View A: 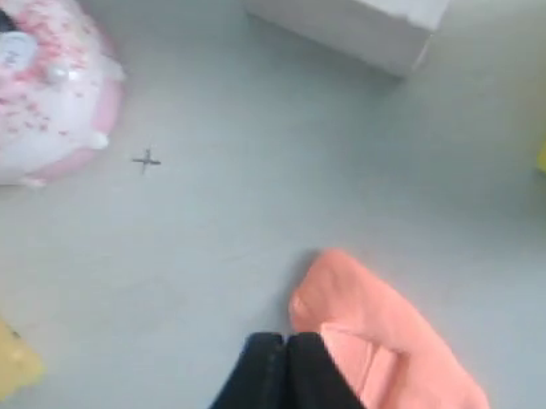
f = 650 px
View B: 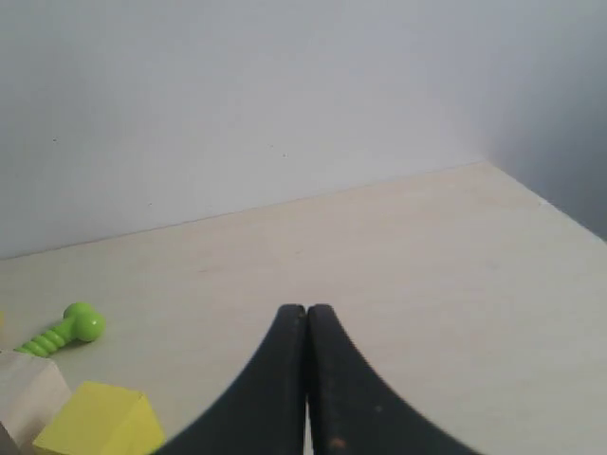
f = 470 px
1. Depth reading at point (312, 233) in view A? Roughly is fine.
I'd estimate 22 cm.
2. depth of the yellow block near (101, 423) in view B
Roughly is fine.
The camera is 36 cm from the yellow block near (101, 423) in view B.
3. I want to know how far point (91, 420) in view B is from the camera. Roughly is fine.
Roughly 36 cm from the viewpoint.
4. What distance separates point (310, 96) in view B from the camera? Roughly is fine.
I'd say 67 cm.
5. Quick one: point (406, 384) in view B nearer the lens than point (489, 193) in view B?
Yes.
